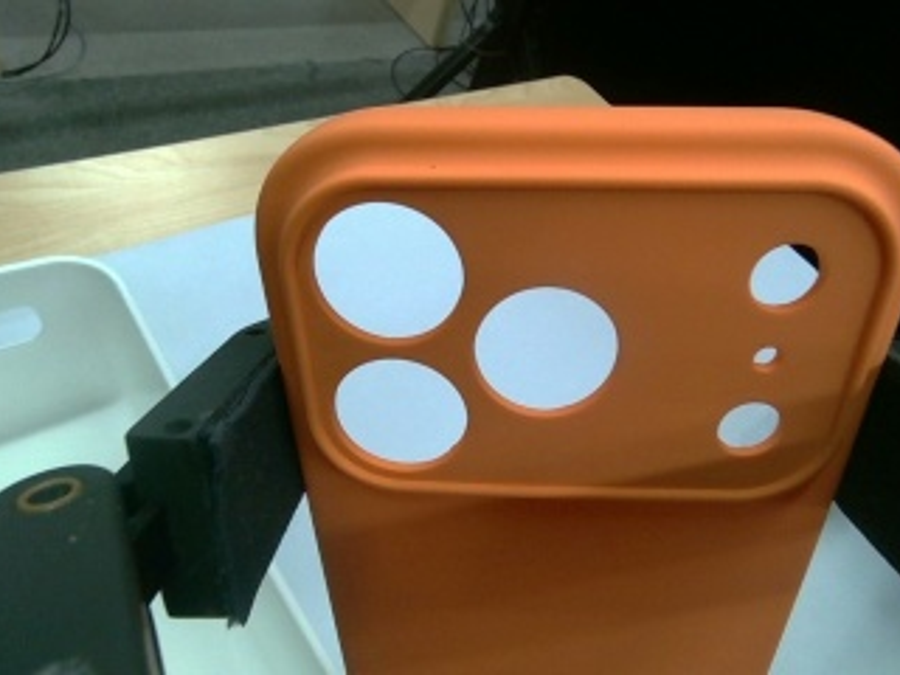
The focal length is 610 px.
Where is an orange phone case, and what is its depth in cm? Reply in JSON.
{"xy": [594, 544], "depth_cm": 8.9}
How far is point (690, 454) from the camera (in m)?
0.082
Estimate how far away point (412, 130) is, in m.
0.065
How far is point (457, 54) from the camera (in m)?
1.555
